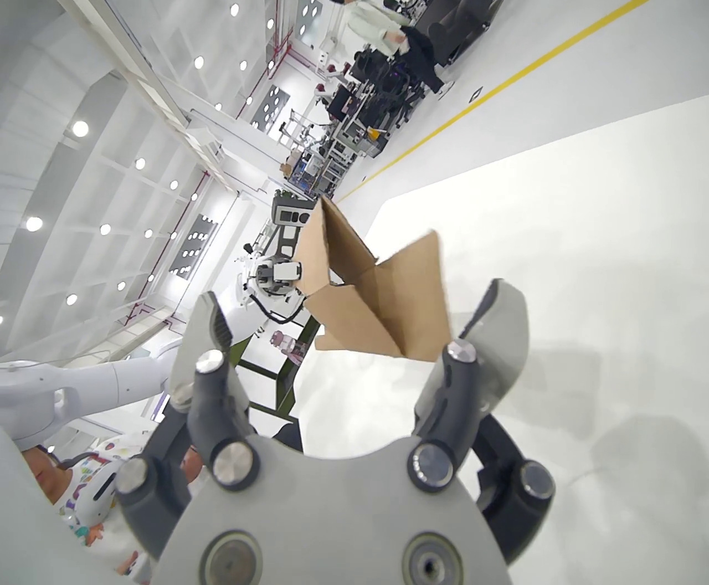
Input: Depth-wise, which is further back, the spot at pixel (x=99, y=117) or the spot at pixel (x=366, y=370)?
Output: the spot at pixel (x=99, y=117)
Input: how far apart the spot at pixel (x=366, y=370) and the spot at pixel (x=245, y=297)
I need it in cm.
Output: 23.2 cm
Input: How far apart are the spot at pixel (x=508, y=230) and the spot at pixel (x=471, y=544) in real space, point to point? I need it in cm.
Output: 32.7 cm
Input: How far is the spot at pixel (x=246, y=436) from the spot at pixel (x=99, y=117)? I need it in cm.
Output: 542.5 cm
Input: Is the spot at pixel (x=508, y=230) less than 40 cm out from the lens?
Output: yes
